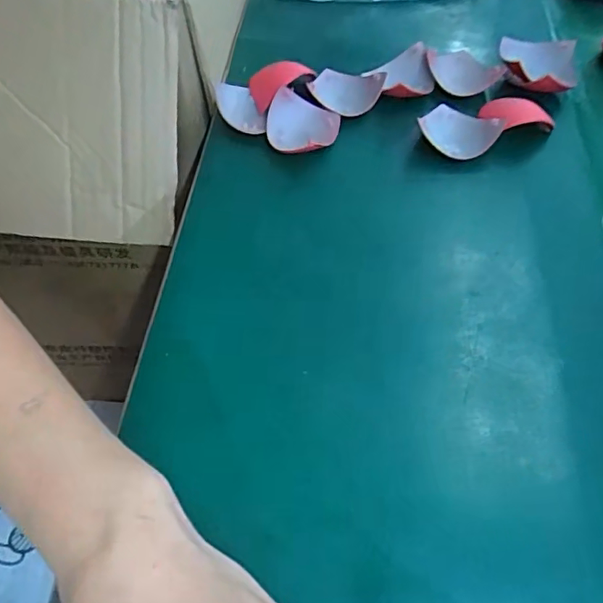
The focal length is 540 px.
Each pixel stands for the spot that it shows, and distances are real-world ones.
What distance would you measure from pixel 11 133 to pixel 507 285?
379mm

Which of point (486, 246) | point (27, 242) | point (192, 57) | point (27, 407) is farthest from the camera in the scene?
point (27, 242)

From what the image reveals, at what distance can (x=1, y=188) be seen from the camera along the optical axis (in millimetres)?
426

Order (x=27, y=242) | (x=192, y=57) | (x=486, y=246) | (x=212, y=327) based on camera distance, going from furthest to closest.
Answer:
(x=27, y=242) → (x=192, y=57) → (x=486, y=246) → (x=212, y=327)

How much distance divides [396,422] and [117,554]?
15.7 cm

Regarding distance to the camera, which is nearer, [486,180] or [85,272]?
[486,180]

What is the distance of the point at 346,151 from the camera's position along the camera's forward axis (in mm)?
418

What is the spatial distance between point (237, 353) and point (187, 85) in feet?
0.795

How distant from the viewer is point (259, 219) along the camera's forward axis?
38.4cm

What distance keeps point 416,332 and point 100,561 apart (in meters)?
0.210

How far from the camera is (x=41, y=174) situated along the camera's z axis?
1.372 ft

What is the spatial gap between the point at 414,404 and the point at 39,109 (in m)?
0.339

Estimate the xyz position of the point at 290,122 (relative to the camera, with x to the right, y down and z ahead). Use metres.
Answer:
(-0.008, -0.142, 0.431)

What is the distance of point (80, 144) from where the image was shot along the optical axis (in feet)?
1.345

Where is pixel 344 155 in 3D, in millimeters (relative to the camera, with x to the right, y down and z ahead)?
(33, -112, 417)

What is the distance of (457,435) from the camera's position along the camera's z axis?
30.2 cm

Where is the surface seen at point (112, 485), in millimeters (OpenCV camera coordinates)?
(-83, 81, 239)

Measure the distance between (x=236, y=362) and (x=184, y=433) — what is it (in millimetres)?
52

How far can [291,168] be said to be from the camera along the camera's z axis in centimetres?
41.1

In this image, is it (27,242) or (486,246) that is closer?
(486,246)

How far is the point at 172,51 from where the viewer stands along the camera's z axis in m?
0.396

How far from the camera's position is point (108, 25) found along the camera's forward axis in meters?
0.379
